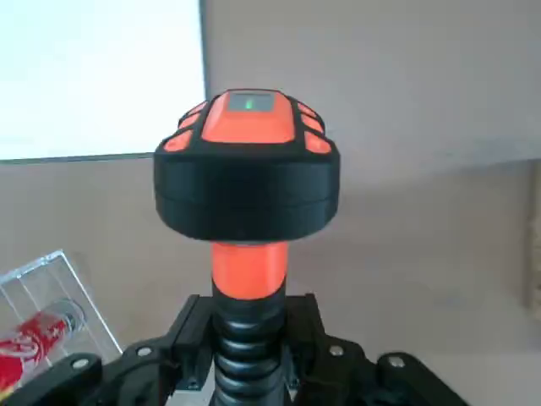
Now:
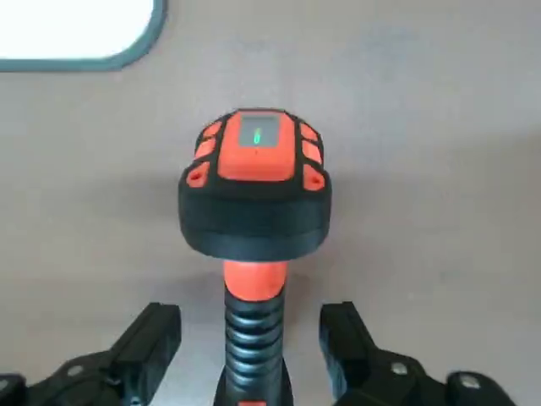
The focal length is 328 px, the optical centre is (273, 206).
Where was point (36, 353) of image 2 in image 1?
[144, 304]
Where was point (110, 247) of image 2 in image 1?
[184, 245]
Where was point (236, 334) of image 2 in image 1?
moved
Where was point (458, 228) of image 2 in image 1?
[374, 230]
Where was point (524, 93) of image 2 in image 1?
[403, 156]
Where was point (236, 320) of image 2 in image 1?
moved
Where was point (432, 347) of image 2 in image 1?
[365, 300]
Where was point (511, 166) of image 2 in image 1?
[401, 195]
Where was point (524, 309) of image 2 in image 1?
[418, 276]
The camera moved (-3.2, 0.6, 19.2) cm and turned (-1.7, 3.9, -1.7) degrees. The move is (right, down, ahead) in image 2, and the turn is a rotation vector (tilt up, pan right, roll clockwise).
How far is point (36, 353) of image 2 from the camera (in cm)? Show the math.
Match in image 1: (144, 304)
Lens distortion: small
Without the rotation = (144, 304) rotated by (1.7, -3.9, 1.7) degrees = (116, 292)
Disparity in x = 116 - 36 = 80 px
Pixels from centre = 116 - 273 = -157 px
Depth = (focal length * move right - pixels from centre * move ahead) / disparity = (328 * (-3.2) - (-157) * 19.2) / 80 = (-1049.6 - (-3014.4)) / 80 = 1964.8 / 80 = 24.6 cm
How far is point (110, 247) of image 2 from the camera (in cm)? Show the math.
Match in image 1: (184, 245)
Lens distortion: small
Without the rotation = (184, 245) rotated by (1.7, -3.9, 1.7) degrees = (159, 233)
Disparity in x = 159 - 110 = 49 px
Pixels from centre = 159 - 273 = -114 px
Depth = (focal length * move right - pixels from centre * move ahead) / disparity = (328 * (-3.2) - (-114) * 19.2) / 49 = (-1049.6 - (-2188.8)) / 49 = 1139.2 / 49 = 23.2 cm
